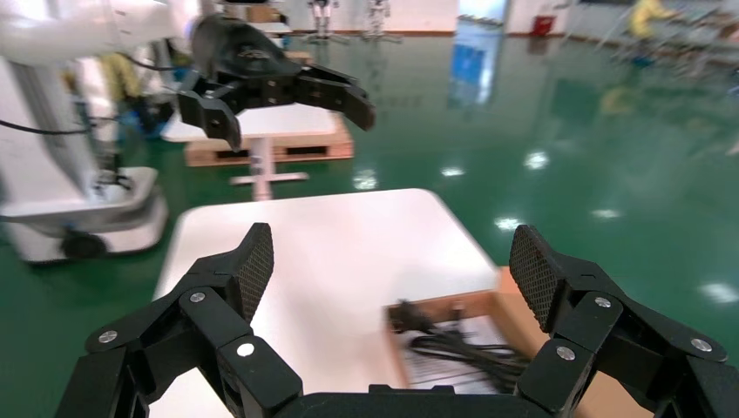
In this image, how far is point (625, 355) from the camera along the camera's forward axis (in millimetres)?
94

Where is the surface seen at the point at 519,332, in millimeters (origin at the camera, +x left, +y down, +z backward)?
(-209, 168, -534)

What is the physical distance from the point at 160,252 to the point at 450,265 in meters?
1.506

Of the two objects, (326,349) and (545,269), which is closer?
(545,269)

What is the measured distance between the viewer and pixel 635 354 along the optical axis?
9.2cm

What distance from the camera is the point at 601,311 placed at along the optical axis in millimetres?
95

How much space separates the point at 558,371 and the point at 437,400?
0.027 metres

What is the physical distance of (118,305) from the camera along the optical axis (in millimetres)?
1443

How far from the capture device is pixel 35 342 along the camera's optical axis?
1.260 meters

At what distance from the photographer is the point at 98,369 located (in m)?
0.076

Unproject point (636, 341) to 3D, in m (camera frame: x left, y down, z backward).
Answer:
(-0.065, 0.032, -0.092)

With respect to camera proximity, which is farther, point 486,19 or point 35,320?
point 486,19

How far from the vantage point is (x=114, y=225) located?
1627 millimetres

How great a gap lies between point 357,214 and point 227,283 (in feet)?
2.466

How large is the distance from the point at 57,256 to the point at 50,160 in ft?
1.489

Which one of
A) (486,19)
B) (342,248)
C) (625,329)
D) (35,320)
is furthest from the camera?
(486,19)

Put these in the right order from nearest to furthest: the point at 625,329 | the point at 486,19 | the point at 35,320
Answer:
1. the point at 625,329
2. the point at 35,320
3. the point at 486,19

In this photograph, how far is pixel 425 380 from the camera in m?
0.502

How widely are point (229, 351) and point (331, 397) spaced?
0.027 meters

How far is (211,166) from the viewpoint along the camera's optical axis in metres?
2.408

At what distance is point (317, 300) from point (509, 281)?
30.7 centimetres

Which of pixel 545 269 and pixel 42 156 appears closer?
pixel 545 269

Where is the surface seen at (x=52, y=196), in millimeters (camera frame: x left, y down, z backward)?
(1216, -64, -1432)
